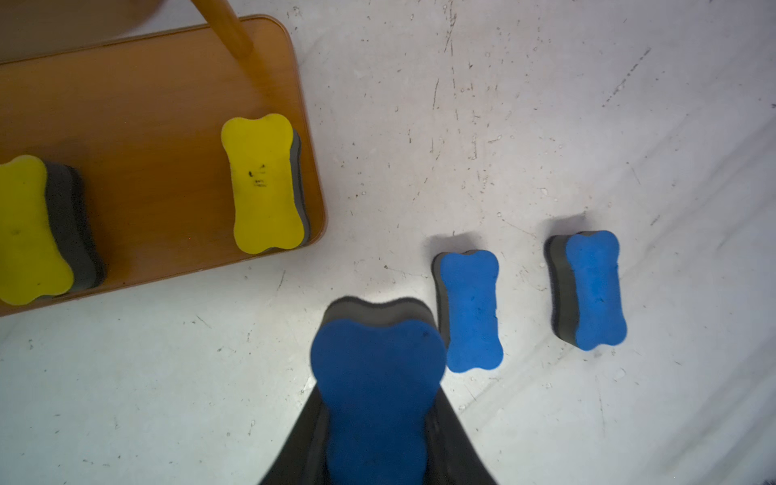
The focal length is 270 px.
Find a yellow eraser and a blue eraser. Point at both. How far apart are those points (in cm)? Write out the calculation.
Yellow eraser: at (260, 142), depth ≈ 14.9 cm
Blue eraser: at (464, 273), depth ≈ 16.9 cm
Difference in the image plane ≈ 13.7 cm
Depth difference = 16.9 − 14.9 = 2.0 cm
Total distance = √(difference in the image plane² + depth difference²) = √(13.7² + 2.0²) = 13.8 cm
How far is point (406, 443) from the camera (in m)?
0.074
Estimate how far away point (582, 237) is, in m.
0.175
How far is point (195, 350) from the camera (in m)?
0.178
